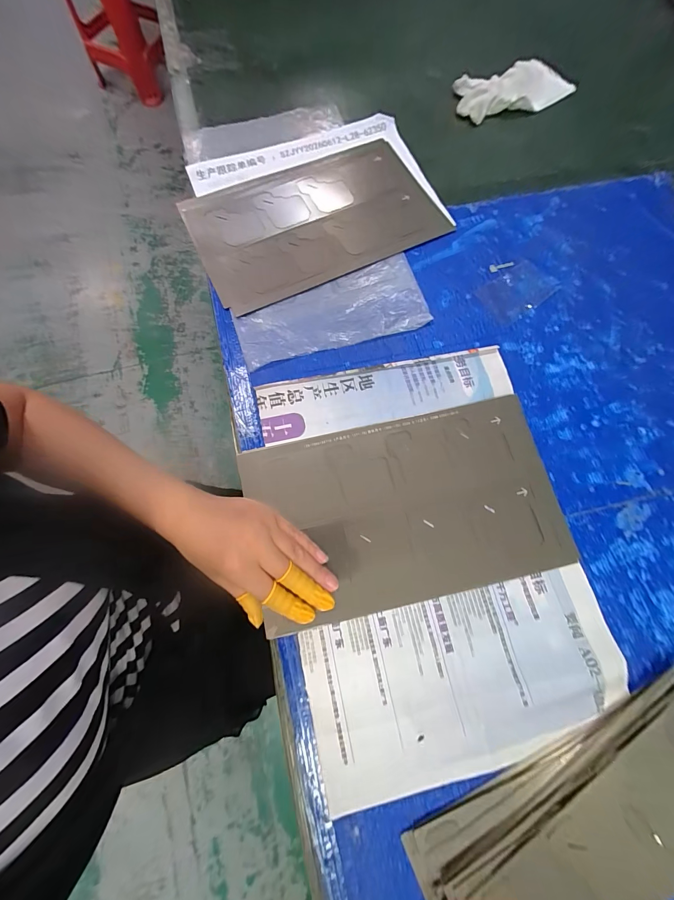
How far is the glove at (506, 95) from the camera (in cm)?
47.2
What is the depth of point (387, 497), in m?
0.314
